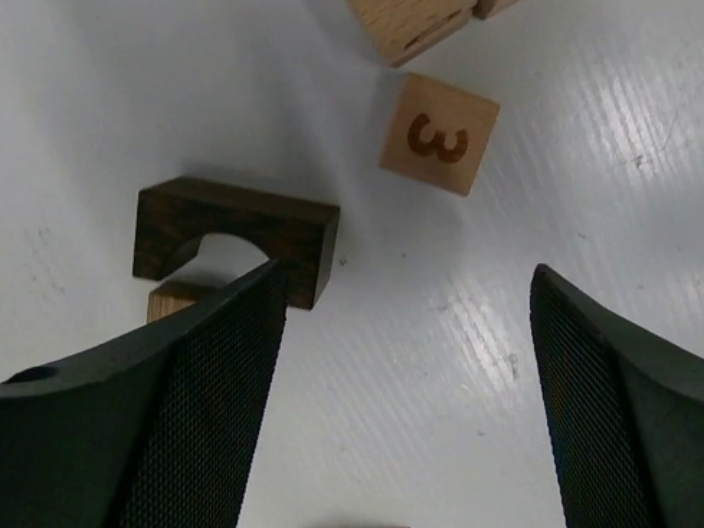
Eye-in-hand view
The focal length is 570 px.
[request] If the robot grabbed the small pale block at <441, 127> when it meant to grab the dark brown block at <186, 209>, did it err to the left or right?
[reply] right
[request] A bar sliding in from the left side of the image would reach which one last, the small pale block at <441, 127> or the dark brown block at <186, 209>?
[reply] the small pale block
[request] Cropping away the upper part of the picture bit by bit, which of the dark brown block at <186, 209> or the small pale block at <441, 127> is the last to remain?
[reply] the dark brown block
